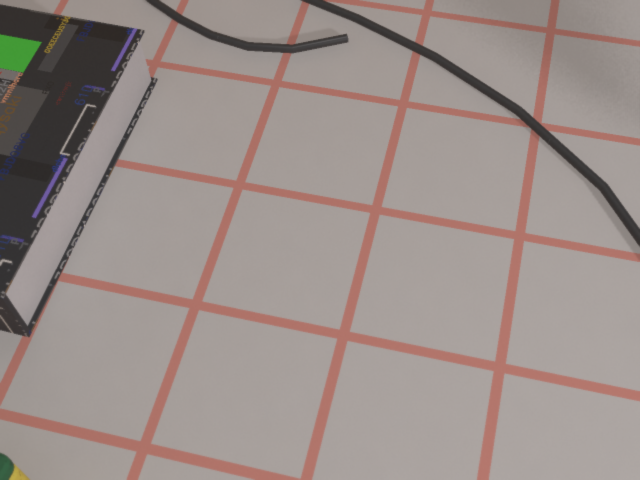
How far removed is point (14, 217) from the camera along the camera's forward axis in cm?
28.8

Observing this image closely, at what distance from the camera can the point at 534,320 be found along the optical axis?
29.1 cm

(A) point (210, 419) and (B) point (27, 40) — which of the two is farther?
(B) point (27, 40)

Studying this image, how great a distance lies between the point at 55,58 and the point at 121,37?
25 millimetres

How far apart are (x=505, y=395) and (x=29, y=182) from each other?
170 mm

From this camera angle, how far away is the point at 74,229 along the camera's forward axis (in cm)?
31.5

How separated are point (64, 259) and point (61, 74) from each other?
0.223ft

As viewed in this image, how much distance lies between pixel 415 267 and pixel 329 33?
11.6cm

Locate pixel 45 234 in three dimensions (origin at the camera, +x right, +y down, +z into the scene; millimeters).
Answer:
(-91, -2, 294)

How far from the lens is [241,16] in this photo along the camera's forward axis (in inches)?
14.67

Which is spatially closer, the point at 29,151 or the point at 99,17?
the point at 29,151

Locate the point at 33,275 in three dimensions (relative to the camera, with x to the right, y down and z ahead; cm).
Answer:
(-9.4, 1.2, 29.2)

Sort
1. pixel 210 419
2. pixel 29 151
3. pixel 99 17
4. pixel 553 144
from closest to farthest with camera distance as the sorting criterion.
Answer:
1. pixel 210 419
2. pixel 29 151
3. pixel 553 144
4. pixel 99 17

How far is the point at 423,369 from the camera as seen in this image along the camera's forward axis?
28.3cm

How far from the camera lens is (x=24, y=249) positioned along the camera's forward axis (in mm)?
281

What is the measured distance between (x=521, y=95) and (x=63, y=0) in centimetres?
19.8

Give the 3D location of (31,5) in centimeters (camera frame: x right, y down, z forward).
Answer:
(-12.4, -10.1, 38.1)

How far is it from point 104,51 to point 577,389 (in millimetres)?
203

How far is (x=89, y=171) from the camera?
317mm

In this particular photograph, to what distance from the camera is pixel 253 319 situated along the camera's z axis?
295 millimetres

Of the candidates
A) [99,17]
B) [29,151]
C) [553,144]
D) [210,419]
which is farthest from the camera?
[99,17]

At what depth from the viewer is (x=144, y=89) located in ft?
1.144
